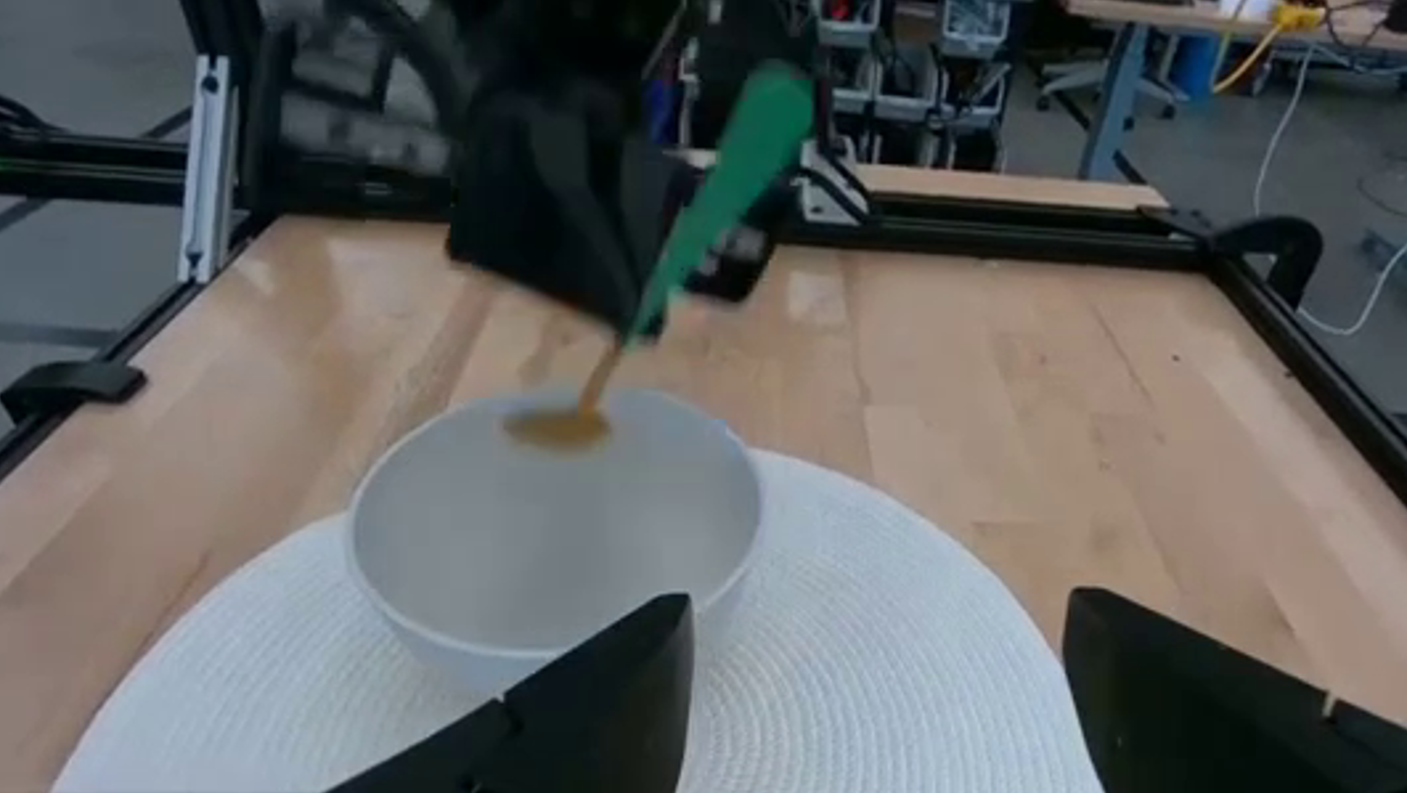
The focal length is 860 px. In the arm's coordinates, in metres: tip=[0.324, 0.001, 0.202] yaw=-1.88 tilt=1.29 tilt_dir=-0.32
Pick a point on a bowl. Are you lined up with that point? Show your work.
Bowl: at (552, 537)
Where the gripper would land, going straight down: below the image
Offset right in the image ≈ -0.105 m
Offset up in the image ≈ 0.200 m
Image right, in the arm's axes = (cos(yaw), sin(yaw)) = (cos(-1.88), sin(-1.88)) = (-0.304, -0.953)
Image up, in the arm's axes = (-sin(yaw), cos(yaw)) = (0.953, -0.304)
Move = offset right · image right + offset up · image up = -0.105 · (-0.304, -0.953) + 0.200 · (0.953, -0.304) = (0.223, 0.039) m
Target = tip + move = (0.324, 0.001) + (0.223, 0.039) = (0.547, 0.040) m
Length of the move = √(0.223² + 0.039²) = 0.226 m
Lined up (within 0.02 m)? 0.226 ≥ 0.02, so no
